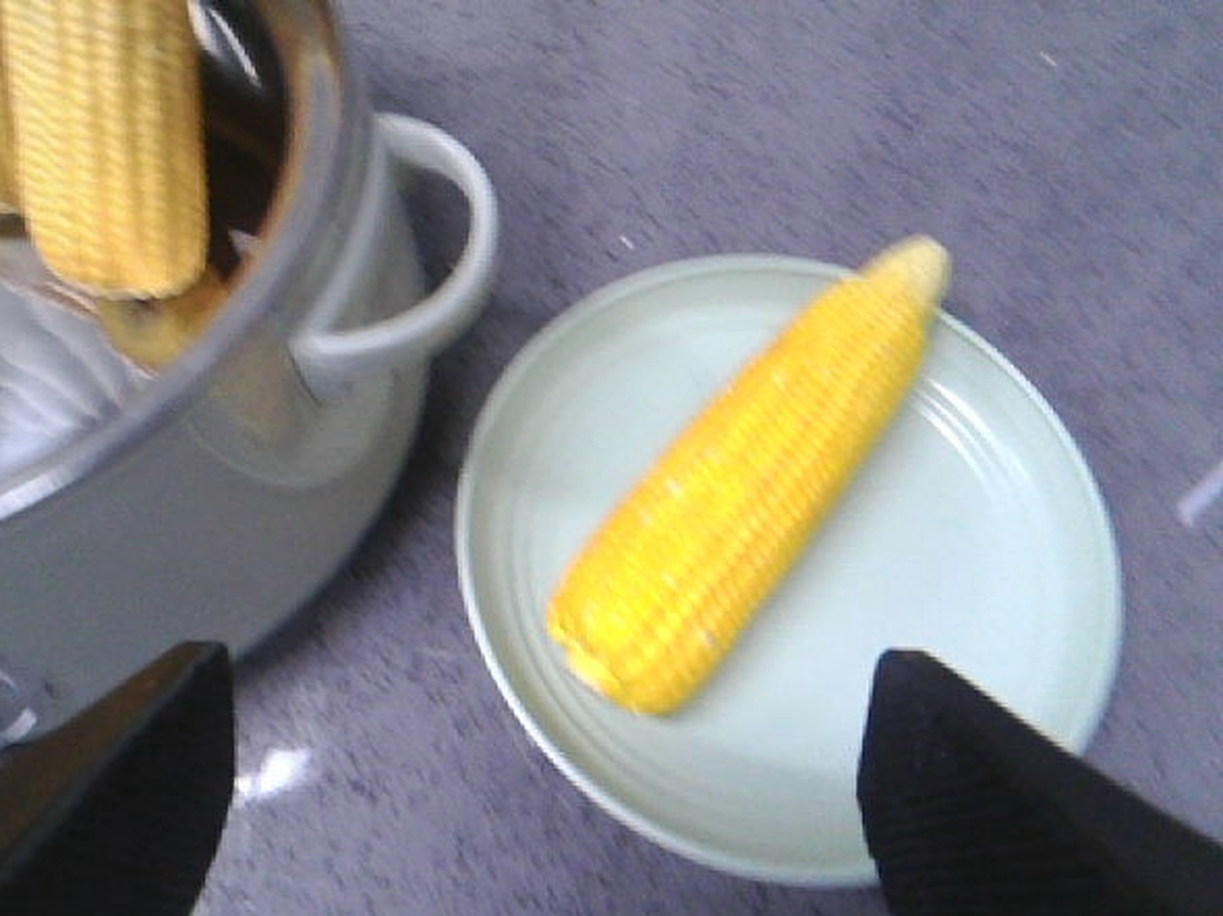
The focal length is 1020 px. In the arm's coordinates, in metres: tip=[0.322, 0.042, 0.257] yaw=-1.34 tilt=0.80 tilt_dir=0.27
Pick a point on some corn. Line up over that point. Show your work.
Corn: pixel (653, 602)
Going straight down, the gripper lands at: (572, 851)
Offset right in the image ≈ 0.023 m
Offset up in the image ≈ 0.061 m
Image right, in the arm's axes = (cos(yaw), sin(yaw)) = (cos(-1.34), sin(-1.34)) = (0.229, -0.973)
Image up, in the arm's axes = (-sin(yaw), cos(yaw)) = (0.973, 0.229)
Move = offset right × image right + offset up × image up = 0.023 × (0.229, -0.973) + 0.061 × (0.973, 0.229) = (0.065, -0.008) m
New position = tip + move = (0.322, 0.042) + (0.065, -0.008) = (0.387, 0.034) m
Distance to move = √(0.065² + (-0.008)²) = 0.065 m
Lined up before the move (within 0.02 m)? 0.065 ≥ 0.02, so no
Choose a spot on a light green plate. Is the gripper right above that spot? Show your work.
Light green plate: pixel (966, 550)
Going straight down, the gripper lands at: (572, 851)
Offset right in the image ≈ 0.125 m
Offset up in the image ≈ 0.092 m
Image right, in the arm's axes = (cos(yaw), sin(yaw)) = (cos(-1.34), sin(-1.34)) = (0.229, -0.973)
Image up, in the arm's axes = (-sin(yaw), cos(yaw)) = (0.973, 0.229)
Move = offset right × image right + offset up × image up = 0.125 × (0.229, -0.973) + 0.092 × (0.973, 0.229) = (0.118, -0.101) m
New position = tip + move = (0.322, 0.042) + (0.118, -0.101) = (0.440, -0.059) m
Distance to move = √(0.118² + (-0.101)²) = 0.155 m
Lined up (within 0.02 m)? 0.155 ≥ 0.02, so no
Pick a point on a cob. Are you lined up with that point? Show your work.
Cob: pixel (100, 71)
Going straight down, the gripper lands at: (572, 851)
Offset right in the image ≈ -0.124 m
Offset up in the image ≈ 0.181 m
Image right, in the arm's axes = (cos(yaw), sin(yaw)) = (cos(-1.34), sin(-1.34)) = (0.229, -0.973)
Image up, in the arm's axes = (-sin(yaw), cos(yaw)) = (0.973, 0.229)
Move = offset right × image right + offset up × image up = -0.124 × (0.229, -0.973) + 0.181 × (0.973, 0.229) = (0.148, 0.162) m
New position = tip + move = (0.322, 0.042) + (0.148, 0.162) = (0.470, 0.204) m
Distance to move = √(0.148² + 0.162²) = 0.219 m
Lined up (within 0.02 m)? 0.219 ≥ 0.02, so no
